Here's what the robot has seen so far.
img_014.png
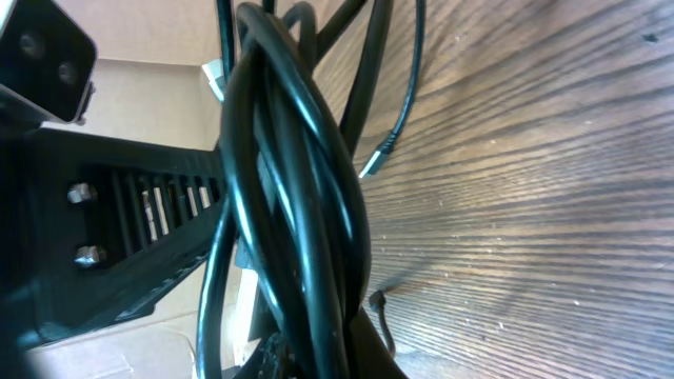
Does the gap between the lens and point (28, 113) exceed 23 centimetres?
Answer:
No
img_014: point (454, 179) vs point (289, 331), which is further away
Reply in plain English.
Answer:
Given point (454, 179) and point (289, 331), the farther one from the lens is point (454, 179).
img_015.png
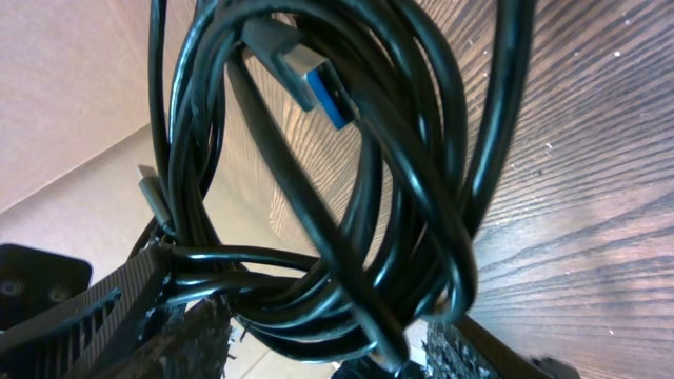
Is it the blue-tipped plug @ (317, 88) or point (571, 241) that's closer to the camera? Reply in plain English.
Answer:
Of the blue-tipped plug @ (317, 88) and point (571, 241), the shallower in depth is the blue-tipped plug @ (317, 88).
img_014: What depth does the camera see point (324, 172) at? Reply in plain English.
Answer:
Relative to the camera, point (324, 172) sits at a depth of 7 centimetres.
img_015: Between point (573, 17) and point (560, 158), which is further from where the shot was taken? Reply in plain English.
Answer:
Depth comparison of point (560, 158) and point (573, 17): the farther is point (560, 158).
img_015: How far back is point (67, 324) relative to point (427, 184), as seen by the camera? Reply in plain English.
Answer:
How much farther point (67, 324) is than point (427, 184) from the camera: 4 centimetres.
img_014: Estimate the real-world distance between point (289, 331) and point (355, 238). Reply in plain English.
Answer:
Point (355, 238) lies at a distance from point (289, 331) of about 2 centimetres.
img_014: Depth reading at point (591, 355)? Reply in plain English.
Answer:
The z-distance from the camera to point (591, 355) is 14 centimetres.
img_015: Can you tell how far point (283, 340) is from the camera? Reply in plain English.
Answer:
The range from the camera to point (283, 340) is 10 centimetres.
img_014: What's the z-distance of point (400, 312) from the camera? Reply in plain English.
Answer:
The range from the camera to point (400, 312) is 24 centimetres.
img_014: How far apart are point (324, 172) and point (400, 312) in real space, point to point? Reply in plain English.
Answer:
In the real scene, point (324, 172) and point (400, 312) are separated by 20 centimetres, point to point.
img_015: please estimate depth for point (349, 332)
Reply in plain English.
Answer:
Point (349, 332) sits 9 centimetres from the camera.
